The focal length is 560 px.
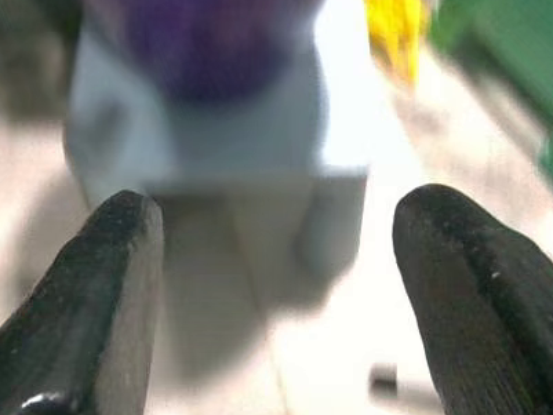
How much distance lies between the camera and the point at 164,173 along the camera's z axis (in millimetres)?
488

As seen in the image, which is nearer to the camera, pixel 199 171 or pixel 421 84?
pixel 199 171

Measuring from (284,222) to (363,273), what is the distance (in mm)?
141

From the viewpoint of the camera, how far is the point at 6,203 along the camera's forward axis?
0.791 m

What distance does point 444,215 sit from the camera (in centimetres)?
8.5

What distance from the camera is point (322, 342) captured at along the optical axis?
0.735m

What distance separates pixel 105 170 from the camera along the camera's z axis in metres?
0.486

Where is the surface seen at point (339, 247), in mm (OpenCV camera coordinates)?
(72, 46, 654)

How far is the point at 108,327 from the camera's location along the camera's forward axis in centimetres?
6.3

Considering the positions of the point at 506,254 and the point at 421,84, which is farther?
the point at 421,84

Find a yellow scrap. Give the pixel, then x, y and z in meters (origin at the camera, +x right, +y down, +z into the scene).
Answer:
(393,3), at (0.177, -0.311, 0.837)

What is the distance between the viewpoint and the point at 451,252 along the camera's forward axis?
80 mm

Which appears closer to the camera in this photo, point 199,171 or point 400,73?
point 199,171

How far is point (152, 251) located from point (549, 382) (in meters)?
0.055

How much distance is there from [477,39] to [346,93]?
17.84 inches

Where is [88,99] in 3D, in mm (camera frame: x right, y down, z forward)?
(-176, -100, 501)

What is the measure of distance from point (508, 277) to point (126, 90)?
1.578 feet

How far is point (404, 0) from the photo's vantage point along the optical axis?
0.843 m
